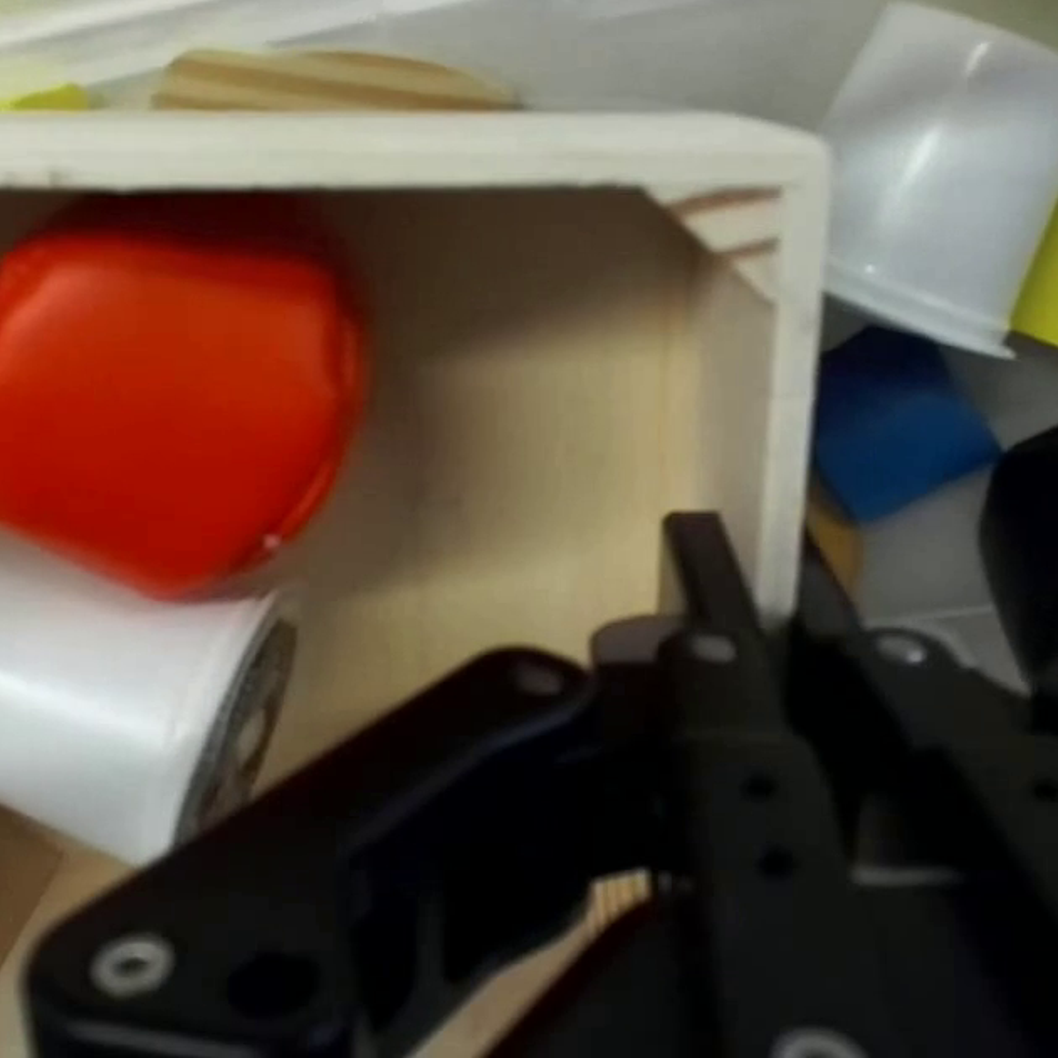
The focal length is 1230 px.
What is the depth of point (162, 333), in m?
0.158
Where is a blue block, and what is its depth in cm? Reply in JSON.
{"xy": [892, 420], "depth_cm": 23.5}
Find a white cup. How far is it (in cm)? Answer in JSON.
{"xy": [78, 696], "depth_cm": 17.4}
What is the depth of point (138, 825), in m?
0.171
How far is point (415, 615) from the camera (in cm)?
22.0
